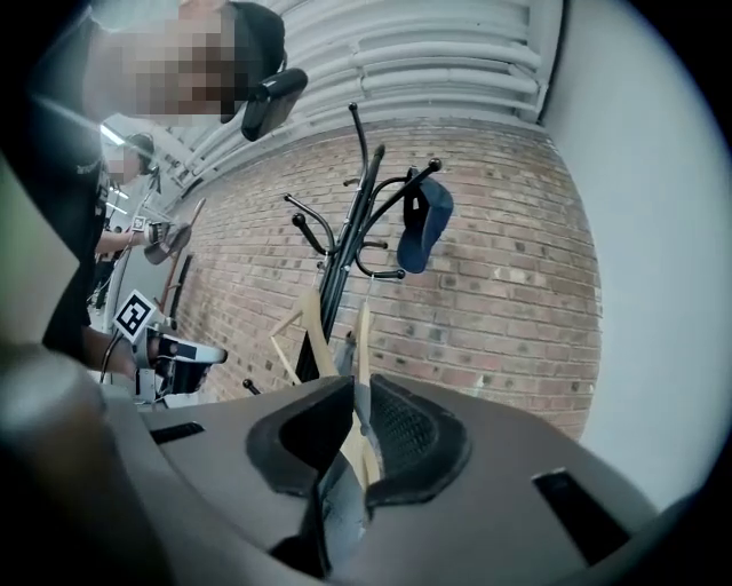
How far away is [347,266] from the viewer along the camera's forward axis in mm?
336

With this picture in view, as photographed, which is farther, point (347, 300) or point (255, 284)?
point (255, 284)

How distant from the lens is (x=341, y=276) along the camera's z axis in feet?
1.111

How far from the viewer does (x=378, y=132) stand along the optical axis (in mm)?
859

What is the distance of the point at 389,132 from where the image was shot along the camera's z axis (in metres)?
0.832

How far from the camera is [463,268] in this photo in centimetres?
54.7

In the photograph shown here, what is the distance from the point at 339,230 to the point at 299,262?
23.2 centimetres

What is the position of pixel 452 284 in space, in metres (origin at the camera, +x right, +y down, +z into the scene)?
(0.294, -0.020, 0.547)

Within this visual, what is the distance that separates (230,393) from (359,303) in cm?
86.3

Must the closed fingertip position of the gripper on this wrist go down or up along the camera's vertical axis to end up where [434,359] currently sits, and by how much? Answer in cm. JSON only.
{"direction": "down", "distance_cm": 16.9}

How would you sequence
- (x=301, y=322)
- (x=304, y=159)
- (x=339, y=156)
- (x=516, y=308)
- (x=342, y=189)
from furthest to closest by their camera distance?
(x=304, y=159), (x=339, y=156), (x=342, y=189), (x=301, y=322), (x=516, y=308)

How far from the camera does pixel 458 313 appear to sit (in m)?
0.521

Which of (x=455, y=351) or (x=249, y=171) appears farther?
(x=249, y=171)

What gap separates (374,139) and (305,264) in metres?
0.866

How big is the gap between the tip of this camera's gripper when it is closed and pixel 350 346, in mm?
299

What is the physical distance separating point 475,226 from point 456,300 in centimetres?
29.9

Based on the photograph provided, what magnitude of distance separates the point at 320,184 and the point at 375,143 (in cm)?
41.0

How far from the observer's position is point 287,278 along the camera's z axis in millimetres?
753

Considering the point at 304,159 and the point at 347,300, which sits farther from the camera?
the point at 304,159

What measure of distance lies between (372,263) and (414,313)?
240mm

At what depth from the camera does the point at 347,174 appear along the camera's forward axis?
81.7 cm

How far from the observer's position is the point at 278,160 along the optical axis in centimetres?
110.6

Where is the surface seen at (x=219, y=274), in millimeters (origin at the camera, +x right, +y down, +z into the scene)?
(-974, -108, 953)

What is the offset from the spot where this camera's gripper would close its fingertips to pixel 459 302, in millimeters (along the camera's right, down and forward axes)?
(316, -12, 421)

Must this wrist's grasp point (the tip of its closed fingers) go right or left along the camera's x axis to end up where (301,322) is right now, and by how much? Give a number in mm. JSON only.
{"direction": "left", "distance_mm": 253}

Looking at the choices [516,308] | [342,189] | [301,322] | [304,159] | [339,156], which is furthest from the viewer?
[304,159]

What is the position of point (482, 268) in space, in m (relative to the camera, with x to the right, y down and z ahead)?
(0.402, -0.076, 0.527)
